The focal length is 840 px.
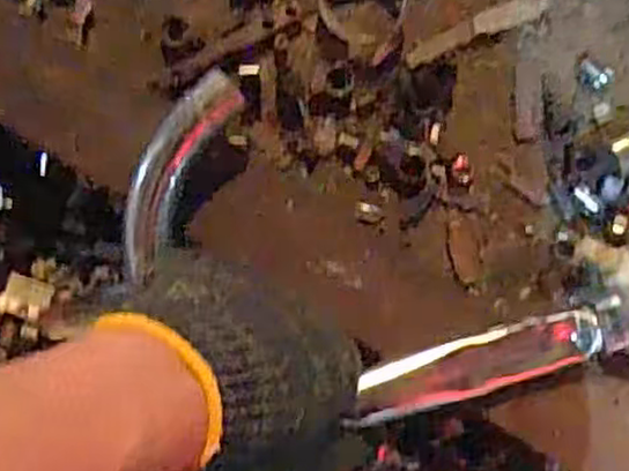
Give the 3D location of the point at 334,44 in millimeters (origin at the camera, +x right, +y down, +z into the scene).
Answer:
(11, -102, 445)

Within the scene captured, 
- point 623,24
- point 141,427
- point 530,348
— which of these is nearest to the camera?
point 141,427

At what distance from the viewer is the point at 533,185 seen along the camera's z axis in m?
0.459

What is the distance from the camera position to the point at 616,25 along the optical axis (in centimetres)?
45.5

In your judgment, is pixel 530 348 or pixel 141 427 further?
pixel 530 348

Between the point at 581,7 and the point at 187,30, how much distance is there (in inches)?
8.43

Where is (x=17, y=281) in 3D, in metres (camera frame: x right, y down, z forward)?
(-0.150, 0.023, 0.431)

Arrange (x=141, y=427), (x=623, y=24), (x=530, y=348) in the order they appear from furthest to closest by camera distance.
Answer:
(x=623, y=24) > (x=530, y=348) > (x=141, y=427)

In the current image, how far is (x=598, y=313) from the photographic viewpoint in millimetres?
410

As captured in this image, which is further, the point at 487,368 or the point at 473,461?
the point at 473,461

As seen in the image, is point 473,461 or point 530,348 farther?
point 473,461

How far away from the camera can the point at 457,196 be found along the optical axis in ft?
1.494

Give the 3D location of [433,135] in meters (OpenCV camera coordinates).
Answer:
(0.064, -0.054, 0.450)

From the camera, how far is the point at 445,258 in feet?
1.502

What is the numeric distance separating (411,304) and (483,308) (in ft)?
0.135

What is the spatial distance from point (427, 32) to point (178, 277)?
0.195 m

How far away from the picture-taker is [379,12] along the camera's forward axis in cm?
44.4

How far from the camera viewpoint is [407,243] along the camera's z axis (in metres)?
0.455

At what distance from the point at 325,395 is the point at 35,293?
6.17 inches

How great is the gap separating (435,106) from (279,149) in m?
0.088

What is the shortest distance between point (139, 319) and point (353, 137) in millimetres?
180

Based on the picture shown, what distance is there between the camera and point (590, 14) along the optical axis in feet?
1.488

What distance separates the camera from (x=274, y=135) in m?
0.446
